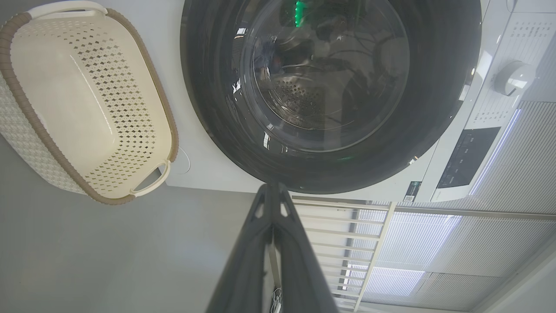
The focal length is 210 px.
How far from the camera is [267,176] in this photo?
1.432ft

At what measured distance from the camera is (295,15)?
329 millimetres
